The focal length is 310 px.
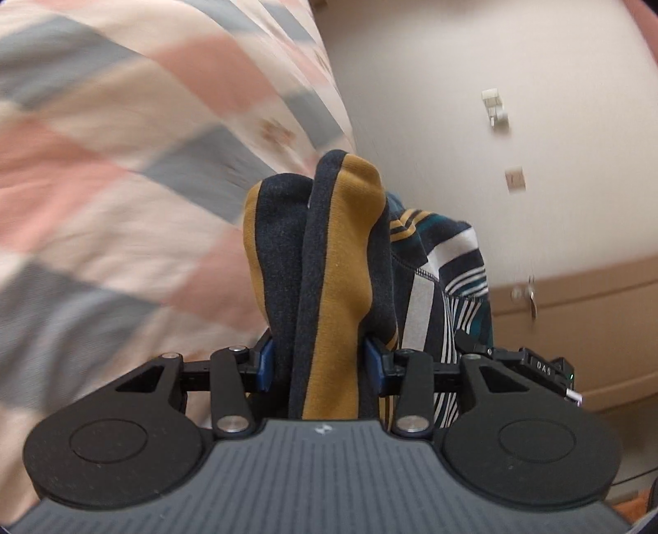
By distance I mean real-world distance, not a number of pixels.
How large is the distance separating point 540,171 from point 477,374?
4.938 ft

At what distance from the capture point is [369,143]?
151.7 centimetres

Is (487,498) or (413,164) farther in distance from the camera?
(413,164)

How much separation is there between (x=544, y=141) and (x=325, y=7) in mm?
1504

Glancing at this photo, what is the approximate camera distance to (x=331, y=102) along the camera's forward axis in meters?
0.631

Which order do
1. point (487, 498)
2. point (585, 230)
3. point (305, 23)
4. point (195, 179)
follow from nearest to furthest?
point (487, 498) → point (195, 179) → point (305, 23) → point (585, 230)

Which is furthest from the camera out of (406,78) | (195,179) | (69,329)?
(406,78)

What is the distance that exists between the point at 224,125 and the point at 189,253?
17.8 centimetres

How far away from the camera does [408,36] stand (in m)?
1.253

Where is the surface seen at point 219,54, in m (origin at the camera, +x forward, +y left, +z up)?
(0.324, 0.142, 0.281)

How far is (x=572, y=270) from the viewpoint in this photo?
1.129 metres

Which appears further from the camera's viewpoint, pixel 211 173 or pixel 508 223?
pixel 508 223

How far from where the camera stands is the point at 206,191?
0.341 m

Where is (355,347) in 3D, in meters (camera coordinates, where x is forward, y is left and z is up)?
(0.117, -0.012, -0.033)

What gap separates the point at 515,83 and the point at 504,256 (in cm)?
86.8

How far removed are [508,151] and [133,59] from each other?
147.0 cm

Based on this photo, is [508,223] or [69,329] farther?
[508,223]

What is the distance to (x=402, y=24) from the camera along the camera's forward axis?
4.080 ft

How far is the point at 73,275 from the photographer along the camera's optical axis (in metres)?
0.196

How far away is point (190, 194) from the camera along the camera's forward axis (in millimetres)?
321

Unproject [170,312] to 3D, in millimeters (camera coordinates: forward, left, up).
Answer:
(272, 152, -49)

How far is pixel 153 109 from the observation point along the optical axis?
0.880 ft

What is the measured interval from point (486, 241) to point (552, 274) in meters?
0.391
